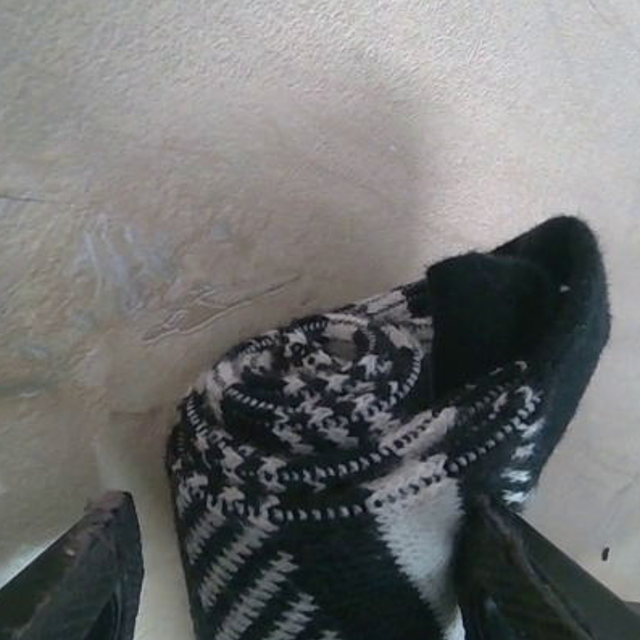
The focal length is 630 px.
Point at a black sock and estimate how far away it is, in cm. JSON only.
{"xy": [371, 469], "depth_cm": 7.9}
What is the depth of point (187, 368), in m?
0.108
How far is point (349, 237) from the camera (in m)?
0.124
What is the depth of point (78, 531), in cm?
7.8
